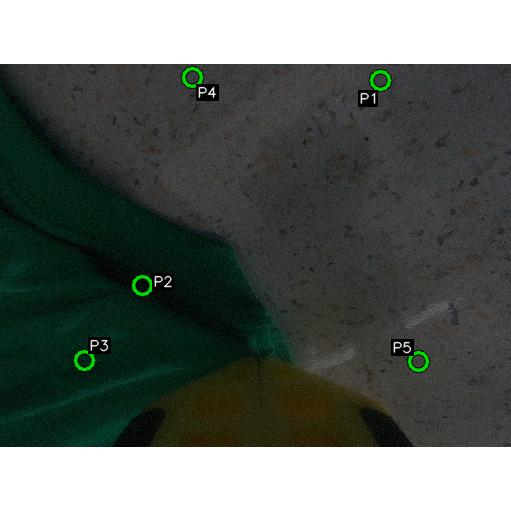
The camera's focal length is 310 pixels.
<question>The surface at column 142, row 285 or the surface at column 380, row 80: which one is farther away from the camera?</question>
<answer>The surface at column 142, row 285.</answer>
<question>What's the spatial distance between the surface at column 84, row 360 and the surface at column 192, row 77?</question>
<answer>4.1 inches.</answer>
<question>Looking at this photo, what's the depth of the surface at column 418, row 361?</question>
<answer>3.9 inches.</answer>
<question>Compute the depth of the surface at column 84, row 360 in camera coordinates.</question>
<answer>4.5 inches.</answer>
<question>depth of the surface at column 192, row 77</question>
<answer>3.4 inches.</answer>
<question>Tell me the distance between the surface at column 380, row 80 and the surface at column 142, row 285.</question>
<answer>3.7 inches.</answer>
